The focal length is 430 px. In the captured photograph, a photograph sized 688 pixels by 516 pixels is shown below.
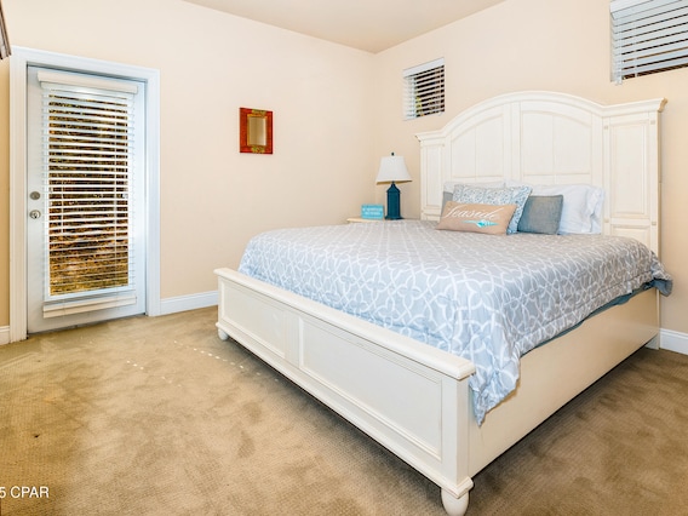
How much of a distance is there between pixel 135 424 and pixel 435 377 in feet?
4.48

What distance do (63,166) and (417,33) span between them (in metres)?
3.28

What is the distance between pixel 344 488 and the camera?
1478mm

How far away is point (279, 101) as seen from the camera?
163 inches

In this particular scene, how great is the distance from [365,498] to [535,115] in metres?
2.86

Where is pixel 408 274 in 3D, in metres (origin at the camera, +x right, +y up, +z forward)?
(0.25, -0.06, 1.63)

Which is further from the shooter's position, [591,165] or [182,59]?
[182,59]

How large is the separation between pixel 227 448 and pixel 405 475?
0.70 meters

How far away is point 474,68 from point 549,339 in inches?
113

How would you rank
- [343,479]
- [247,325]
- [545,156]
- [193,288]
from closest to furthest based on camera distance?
[343,479], [247,325], [545,156], [193,288]

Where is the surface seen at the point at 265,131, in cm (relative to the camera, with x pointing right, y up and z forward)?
(-73, 119, 406)

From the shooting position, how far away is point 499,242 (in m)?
2.24

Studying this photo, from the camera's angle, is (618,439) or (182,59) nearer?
(618,439)

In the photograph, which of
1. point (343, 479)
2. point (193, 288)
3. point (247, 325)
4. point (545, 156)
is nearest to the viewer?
point (343, 479)

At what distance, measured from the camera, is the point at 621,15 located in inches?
112

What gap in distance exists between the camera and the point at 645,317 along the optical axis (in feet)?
8.38

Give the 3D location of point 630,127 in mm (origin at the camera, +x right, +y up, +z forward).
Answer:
(1789, 813, 2673)

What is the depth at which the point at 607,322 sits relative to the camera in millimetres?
2130

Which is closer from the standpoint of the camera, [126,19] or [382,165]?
[126,19]

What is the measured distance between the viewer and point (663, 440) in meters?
1.74

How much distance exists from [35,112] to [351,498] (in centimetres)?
323

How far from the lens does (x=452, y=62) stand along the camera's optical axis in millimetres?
3907

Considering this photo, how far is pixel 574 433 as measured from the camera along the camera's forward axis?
1.80 m
